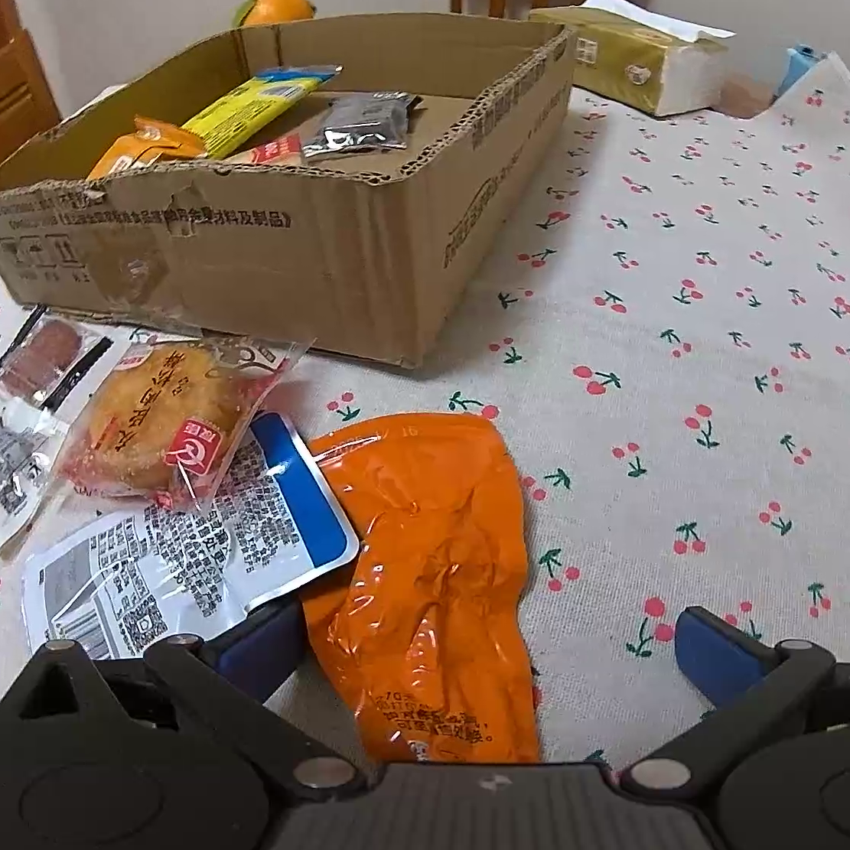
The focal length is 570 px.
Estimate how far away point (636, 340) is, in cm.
20.9
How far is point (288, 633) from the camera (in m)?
0.126
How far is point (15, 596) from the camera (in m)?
0.144
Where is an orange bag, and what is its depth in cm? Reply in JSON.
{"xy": [413, 633], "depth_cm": 13.4}
